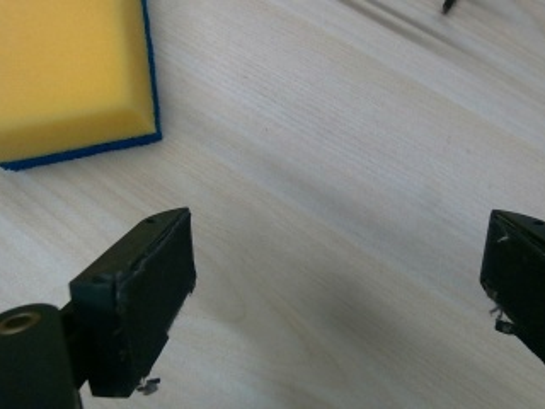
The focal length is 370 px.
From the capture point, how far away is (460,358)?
0.454 ft

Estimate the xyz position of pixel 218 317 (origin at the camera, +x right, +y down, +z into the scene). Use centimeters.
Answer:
(-2.1, 4.5, 15.0)

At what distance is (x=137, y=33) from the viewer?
0.161 metres

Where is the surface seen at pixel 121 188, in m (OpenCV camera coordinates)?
(-0.065, -0.007, 0.166)

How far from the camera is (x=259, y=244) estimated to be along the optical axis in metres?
0.156

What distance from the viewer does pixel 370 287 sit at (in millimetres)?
148

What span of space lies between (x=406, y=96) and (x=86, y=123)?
135 millimetres

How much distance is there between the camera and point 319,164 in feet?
0.532

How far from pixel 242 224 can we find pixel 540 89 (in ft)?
0.498

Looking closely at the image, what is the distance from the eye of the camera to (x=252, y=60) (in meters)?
0.177

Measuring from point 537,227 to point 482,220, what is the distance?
8.2cm

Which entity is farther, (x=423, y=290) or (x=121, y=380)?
(x=423, y=290)

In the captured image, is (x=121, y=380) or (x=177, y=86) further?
(x=177, y=86)

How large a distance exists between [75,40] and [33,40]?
0.051ft

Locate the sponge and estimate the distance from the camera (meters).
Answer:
[43,72], 0.139 meters

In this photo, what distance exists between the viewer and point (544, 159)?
15.5 centimetres

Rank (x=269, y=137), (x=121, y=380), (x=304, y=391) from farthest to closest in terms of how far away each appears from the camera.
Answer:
(x=269, y=137) > (x=304, y=391) > (x=121, y=380)

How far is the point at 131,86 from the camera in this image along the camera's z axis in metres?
0.140
